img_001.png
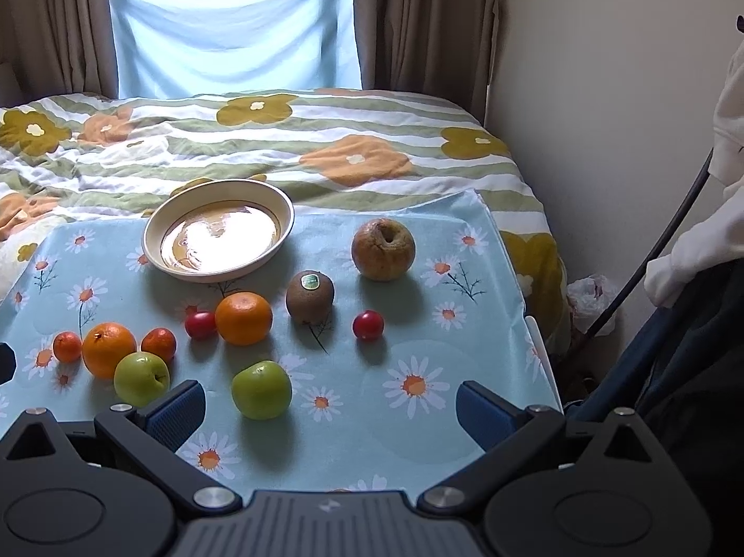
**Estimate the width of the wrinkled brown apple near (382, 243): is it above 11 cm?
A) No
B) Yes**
A)

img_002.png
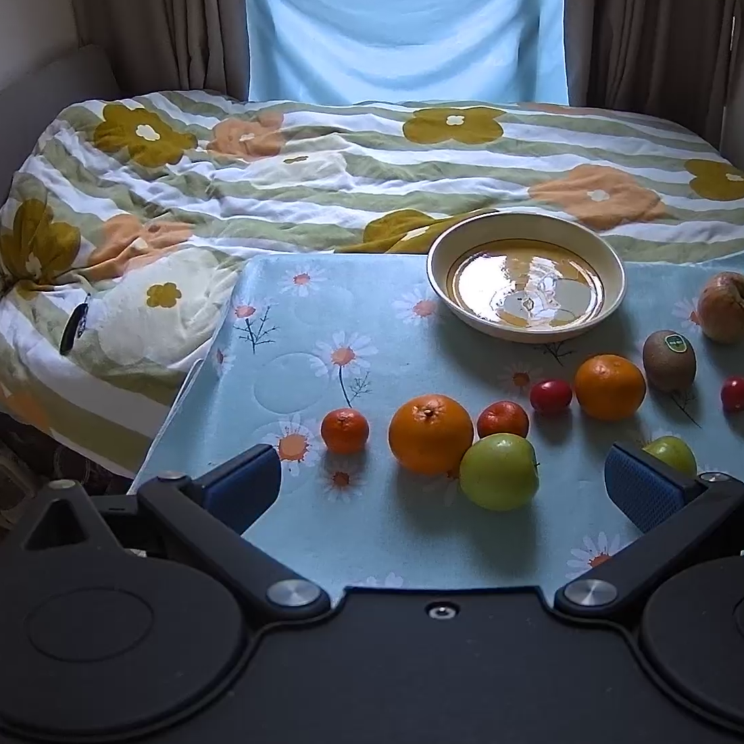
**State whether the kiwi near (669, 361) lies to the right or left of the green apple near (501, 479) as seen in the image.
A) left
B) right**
B)

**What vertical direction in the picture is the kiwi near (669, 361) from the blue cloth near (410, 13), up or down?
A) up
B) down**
B)

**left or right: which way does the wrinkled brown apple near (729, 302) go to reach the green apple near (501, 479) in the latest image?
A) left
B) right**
A)

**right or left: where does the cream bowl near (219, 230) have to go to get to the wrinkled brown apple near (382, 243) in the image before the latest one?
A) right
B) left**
A)

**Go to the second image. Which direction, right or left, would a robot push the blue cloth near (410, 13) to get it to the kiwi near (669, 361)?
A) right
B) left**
A)

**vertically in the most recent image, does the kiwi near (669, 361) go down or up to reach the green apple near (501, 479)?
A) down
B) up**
A)

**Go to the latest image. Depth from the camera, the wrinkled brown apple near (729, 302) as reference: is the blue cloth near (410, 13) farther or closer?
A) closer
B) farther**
B)

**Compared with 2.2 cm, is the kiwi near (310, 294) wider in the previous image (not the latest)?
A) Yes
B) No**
A)

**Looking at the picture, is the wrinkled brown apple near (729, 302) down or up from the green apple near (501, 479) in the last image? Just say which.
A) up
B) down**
A)

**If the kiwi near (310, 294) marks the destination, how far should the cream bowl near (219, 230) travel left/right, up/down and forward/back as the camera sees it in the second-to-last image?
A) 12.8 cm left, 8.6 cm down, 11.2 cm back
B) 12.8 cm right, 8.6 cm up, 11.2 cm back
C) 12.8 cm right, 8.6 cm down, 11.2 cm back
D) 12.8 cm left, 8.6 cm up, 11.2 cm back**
C)

